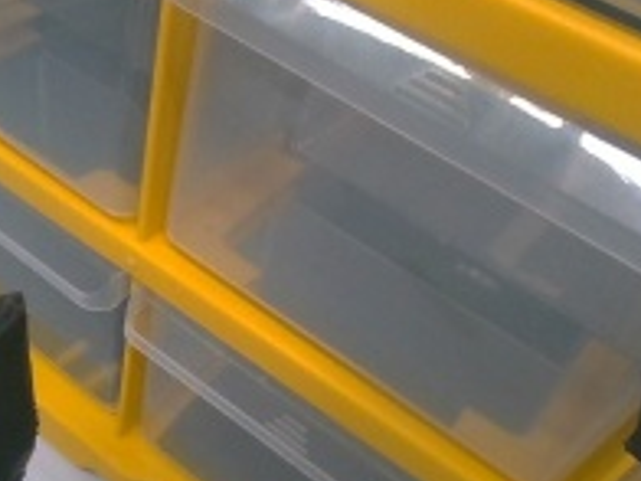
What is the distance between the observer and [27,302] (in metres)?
0.243

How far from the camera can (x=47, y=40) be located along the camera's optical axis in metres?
0.174

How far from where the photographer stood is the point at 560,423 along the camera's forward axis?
0.478 feet

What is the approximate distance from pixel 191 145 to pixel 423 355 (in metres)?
0.071

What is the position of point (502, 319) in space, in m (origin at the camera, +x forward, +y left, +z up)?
(0.142, -0.035, -0.016)

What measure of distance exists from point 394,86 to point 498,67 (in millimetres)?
17

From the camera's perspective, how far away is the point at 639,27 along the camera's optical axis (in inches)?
4.28

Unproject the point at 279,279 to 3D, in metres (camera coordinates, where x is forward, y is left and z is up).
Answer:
(0.171, 0.010, -0.010)

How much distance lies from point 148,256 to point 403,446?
81mm

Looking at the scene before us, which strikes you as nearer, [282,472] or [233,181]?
[233,181]

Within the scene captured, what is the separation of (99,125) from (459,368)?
10.4 centimetres

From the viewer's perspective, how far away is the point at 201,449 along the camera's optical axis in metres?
0.227

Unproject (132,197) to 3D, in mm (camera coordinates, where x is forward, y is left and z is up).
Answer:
(184, 49, 11)

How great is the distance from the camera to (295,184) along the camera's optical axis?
15.4 cm

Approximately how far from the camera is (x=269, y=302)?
17.6 centimetres

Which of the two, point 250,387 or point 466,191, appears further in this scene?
point 250,387

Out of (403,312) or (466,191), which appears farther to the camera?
(403,312)

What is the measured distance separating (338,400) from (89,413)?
12.1 centimetres

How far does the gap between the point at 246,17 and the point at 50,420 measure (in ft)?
0.597

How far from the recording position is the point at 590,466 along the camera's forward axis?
14.7cm

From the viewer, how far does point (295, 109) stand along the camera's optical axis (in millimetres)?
145

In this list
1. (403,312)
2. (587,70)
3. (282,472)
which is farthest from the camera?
(282,472)

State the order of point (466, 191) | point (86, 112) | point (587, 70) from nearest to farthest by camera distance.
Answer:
1. point (587, 70)
2. point (466, 191)
3. point (86, 112)
